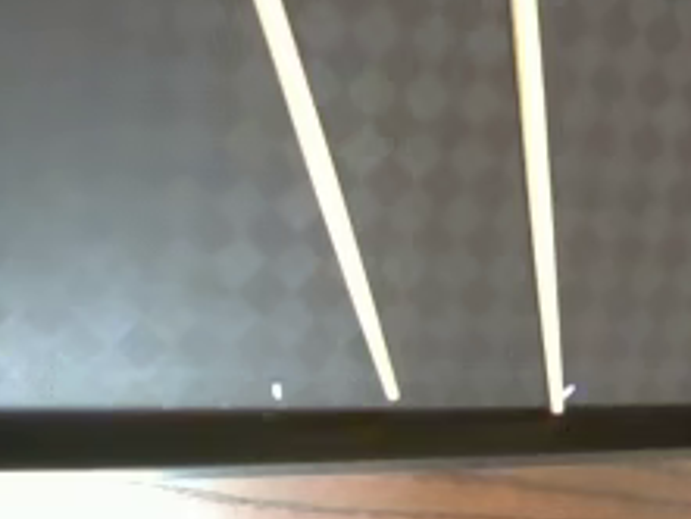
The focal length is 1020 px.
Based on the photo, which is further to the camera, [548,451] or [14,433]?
[548,451]

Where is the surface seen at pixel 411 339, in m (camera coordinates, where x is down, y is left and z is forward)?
(0.025, -0.021, 0.326)

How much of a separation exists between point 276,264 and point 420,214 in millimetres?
48

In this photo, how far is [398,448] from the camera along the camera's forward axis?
1.077ft

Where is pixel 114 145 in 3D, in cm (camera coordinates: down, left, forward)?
(-3.2, 6.4, 28.0)

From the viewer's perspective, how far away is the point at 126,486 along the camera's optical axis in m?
0.308

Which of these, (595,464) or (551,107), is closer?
(551,107)

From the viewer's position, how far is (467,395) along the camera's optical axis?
33.8 centimetres

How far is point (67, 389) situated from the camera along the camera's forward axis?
0.293 metres

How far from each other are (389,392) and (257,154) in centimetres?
9.0

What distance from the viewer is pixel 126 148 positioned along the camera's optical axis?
0.281 meters

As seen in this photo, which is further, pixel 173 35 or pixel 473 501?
pixel 473 501

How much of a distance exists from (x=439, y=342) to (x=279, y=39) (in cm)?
11.0

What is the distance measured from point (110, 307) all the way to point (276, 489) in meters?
0.082

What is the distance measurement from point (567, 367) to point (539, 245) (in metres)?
0.046

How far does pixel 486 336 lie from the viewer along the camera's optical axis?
335 mm

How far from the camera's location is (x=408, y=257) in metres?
0.318

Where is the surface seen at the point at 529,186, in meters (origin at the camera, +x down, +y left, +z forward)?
(-0.024, -0.059, 0.326)

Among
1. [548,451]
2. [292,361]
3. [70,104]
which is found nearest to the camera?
[70,104]

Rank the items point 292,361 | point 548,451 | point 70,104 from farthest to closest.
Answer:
point 548,451 → point 292,361 → point 70,104

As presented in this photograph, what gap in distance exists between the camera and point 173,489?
313 millimetres

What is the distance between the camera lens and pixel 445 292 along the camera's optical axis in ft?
1.068

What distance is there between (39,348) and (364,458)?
106mm
